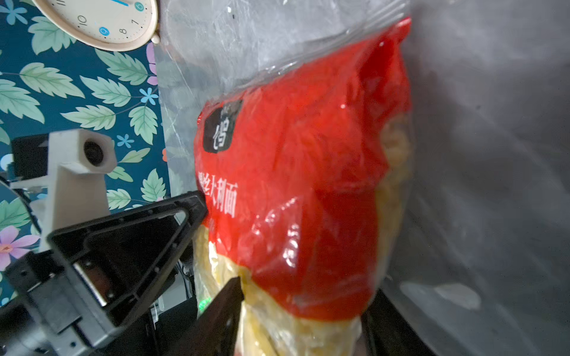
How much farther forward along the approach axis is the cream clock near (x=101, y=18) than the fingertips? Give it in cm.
Looks like 26.6 centimetres.
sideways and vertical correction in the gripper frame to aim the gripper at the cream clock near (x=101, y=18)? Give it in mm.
It's 260 millimetres left and 139 millimetres up in the gripper's frame.
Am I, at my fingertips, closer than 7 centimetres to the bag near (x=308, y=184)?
yes
